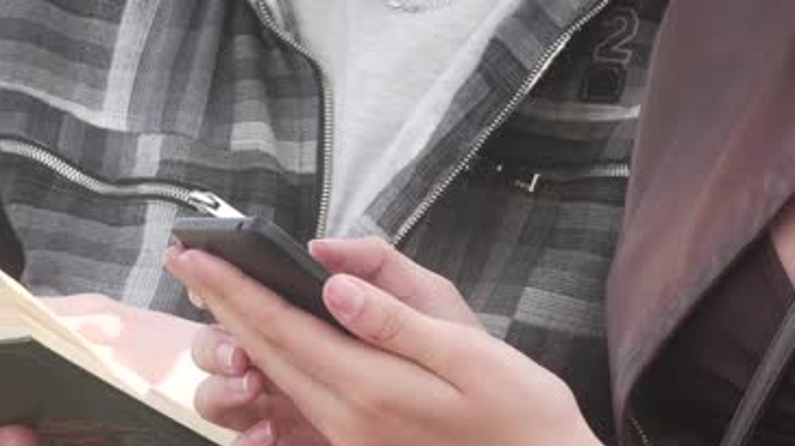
Of the spot at pixel (x=168, y=105) and the black smartphone, which one is farther from the camera?
A: the black smartphone
B: the spot at pixel (x=168, y=105)
Answer:
B: the spot at pixel (x=168, y=105)
Range to the spot at pixel (x=303, y=209)?
A: 1.3 m
B: 12.7 m
C: 2.8 m
D: 5.9 m
Answer:
A: 1.3 m
I'd like the distance from the camera to the spot at pixel (x=199, y=172).
A: 0.7 m
B: 1.3 m
C: 2.5 m
D: 0.4 m
Answer:
B: 1.3 m
What depth does the camera see the spot at pixel (x=79, y=53) at?
A: 1.3 m
B: 0.8 m
C: 4.2 m
D: 2.4 m
Answer:
A: 1.3 m
What distance separates the spot at pixel (x=303, y=209) from the black smartphone @ (x=262, y=257)?
A: 0.1 m
B: 0.4 m
C: 0.2 m
D: 0.3 m
Answer:
D: 0.3 m
